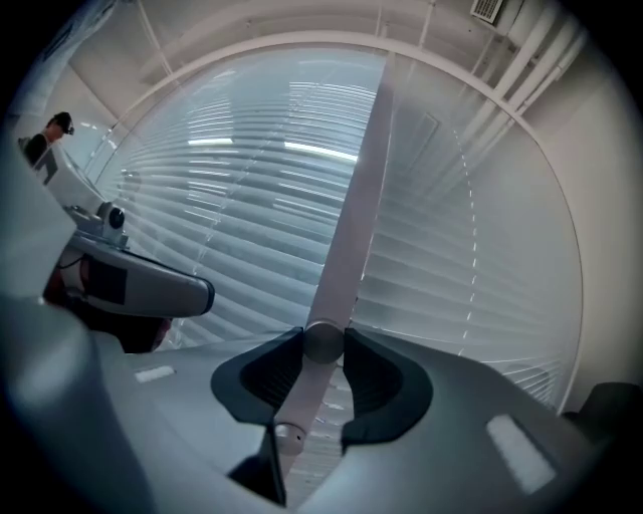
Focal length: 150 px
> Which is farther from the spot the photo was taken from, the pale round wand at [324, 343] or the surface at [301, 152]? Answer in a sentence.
I'd go with the surface at [301, 152].
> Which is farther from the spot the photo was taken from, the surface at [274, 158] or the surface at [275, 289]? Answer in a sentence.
I'd go with the surface at [274, 158].
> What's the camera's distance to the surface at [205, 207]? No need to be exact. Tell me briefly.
Maybe 18 cm.
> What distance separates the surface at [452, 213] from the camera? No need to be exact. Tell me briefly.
Close to 17 cm.
